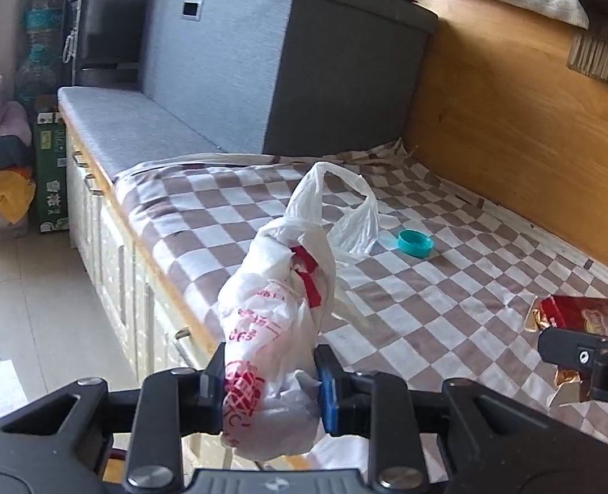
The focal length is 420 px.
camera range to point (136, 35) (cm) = 108
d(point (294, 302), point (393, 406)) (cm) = 7
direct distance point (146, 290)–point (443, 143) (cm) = 63
